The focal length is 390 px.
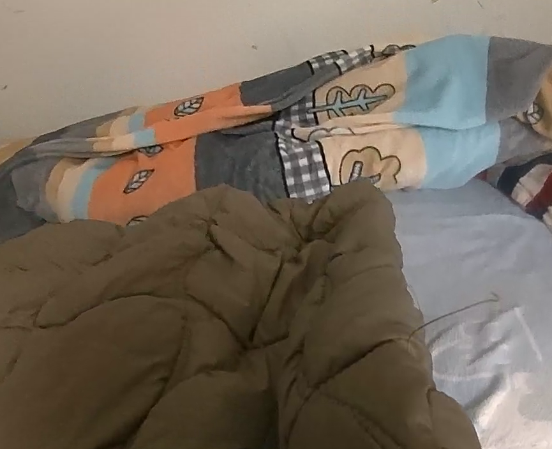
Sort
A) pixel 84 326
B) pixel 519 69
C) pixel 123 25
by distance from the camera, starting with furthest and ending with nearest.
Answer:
pixel 123 25 > pixel 519 69 > pixel 84 326

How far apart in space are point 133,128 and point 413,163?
1.471ft

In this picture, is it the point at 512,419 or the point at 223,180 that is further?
the point at 223,180

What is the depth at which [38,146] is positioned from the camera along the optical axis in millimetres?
577

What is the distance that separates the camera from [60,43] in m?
0.866

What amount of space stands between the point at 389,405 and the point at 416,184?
1.629ft

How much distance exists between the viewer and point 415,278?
0.408m

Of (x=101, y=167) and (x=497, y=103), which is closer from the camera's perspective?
(x=497, y=103)

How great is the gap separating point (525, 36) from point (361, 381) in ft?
3.744

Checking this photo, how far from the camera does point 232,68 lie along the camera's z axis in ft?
3.047

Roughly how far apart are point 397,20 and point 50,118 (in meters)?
0.940

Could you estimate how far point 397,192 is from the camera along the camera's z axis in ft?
1.888

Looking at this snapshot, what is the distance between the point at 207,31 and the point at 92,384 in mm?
935

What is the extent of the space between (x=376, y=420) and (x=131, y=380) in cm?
9.8

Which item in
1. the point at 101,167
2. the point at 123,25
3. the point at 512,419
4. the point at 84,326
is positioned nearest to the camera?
the point at 84,326

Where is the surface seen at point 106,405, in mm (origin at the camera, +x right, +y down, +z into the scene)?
(-63, 59, 120)

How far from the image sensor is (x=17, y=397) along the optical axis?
117mm

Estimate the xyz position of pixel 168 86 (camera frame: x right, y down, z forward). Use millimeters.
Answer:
(-280, -362, 946)

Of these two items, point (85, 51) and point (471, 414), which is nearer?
point (471, 414)

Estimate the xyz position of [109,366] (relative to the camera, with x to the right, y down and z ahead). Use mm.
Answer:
(-64, 48, 130)

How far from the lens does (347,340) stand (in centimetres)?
8.2

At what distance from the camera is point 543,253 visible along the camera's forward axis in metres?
0.429

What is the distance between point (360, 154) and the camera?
0.511 m
